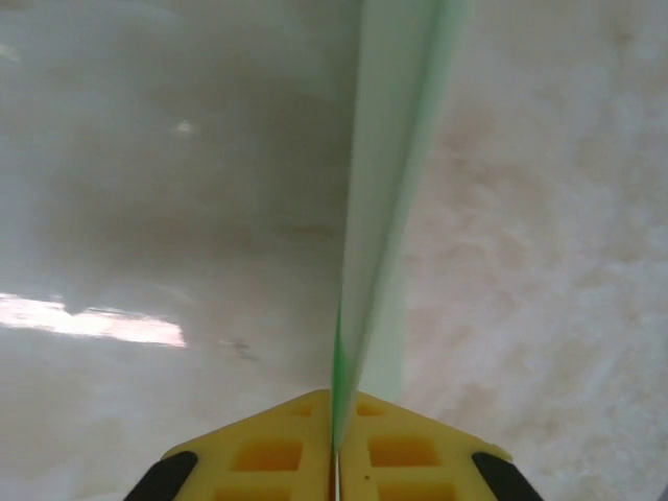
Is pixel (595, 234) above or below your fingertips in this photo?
Above.
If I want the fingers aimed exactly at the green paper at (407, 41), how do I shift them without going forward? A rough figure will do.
Right by 23 millimetres, up by 77 millimetres.
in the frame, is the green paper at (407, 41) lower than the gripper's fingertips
No.
